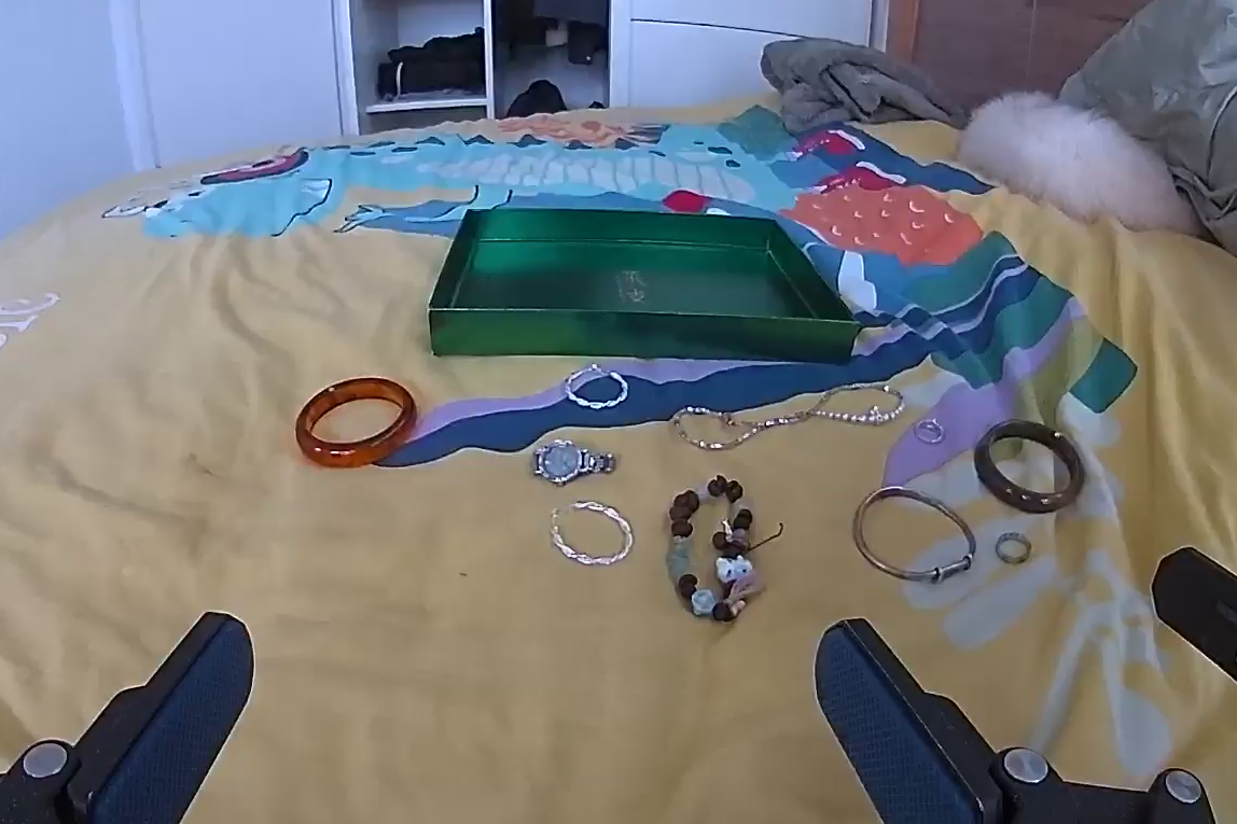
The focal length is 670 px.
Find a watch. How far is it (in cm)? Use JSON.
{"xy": [558, 460], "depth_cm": 36.4}
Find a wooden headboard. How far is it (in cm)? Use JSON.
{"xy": [989, 13], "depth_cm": 87.1}
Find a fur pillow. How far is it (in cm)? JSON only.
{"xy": [1072, 158], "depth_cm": 45.5}
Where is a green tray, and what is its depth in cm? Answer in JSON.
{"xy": [528, 280], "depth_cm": 55.1}
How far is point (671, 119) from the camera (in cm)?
123.8
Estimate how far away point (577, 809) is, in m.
0.209
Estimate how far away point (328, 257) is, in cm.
60.5
